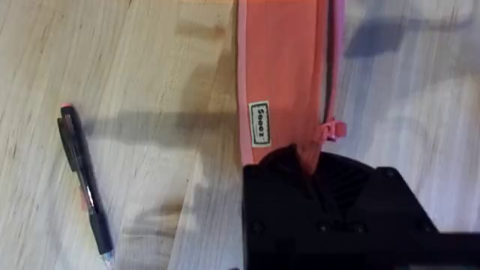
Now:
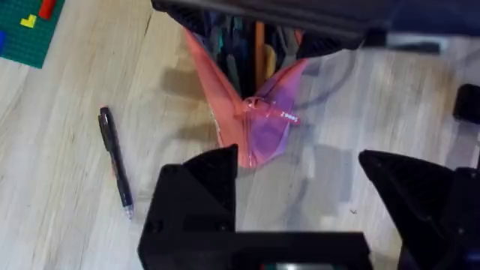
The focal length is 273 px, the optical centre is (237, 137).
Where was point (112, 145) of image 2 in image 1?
[81, 163]
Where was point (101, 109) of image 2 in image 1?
[62, 108]
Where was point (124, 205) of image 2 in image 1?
[102, 251]
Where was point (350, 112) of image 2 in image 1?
[392, 120]
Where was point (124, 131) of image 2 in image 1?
[98, 142]
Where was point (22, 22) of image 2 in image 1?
out of view
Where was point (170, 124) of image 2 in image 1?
[168, 132]
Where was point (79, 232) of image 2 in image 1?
out of view
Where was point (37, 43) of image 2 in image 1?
out of view
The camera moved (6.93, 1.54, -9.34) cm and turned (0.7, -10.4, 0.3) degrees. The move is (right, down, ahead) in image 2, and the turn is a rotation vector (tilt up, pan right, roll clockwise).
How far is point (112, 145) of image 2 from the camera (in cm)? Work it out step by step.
Same point in image 1: (81, 163)
Lens distortion: small
Corrected for the turn = (81, 163) rotated by (-0.7, 10.4, -0.3) degrees = (141, 165)
Shift in x = 141 - 112 = 29 px
Pixels from centre = 141 - 237 = -96 px
Depth = (focal length * move right - pixels from centre * move ahead) / shift = (273 * 6.93 - (-96) * (-9.34)) / 29 = (1891.89 - 896.64) / 29 = 995.25 / 29 = 34.3 cm
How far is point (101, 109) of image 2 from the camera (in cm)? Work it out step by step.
Same point in image 1: (62, 108)
Lens distortion: small
Corrected for the turn = (62, 108) rotated by (-0.7, 10.4, -0.3) degrees = (125, 115)
Shift in x = 125 - 101 = 24 px
Pixels from centre = 125 - 237 = -112 px
Depth = (focal length * move right - pixels from centre * move ahead) / shift = (273 * 6.93 - (-112) * (-9.34)) / 24 = (1891.89 - 1046.08) / 24 = 845.81 / 24 = 35.2 cm
